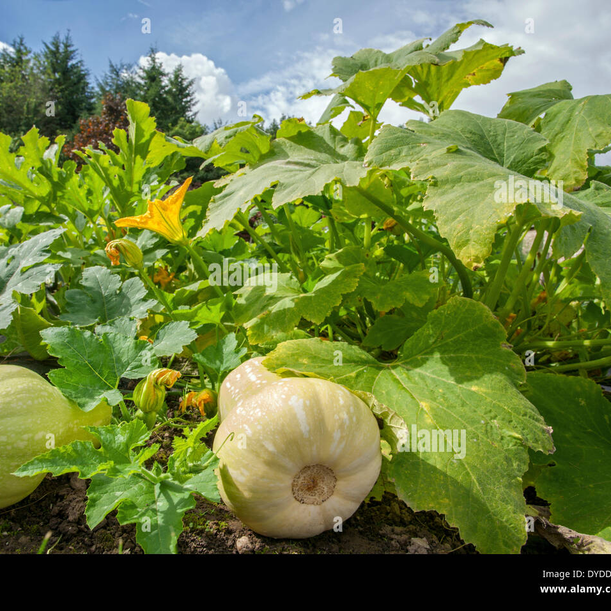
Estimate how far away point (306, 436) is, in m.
0.376
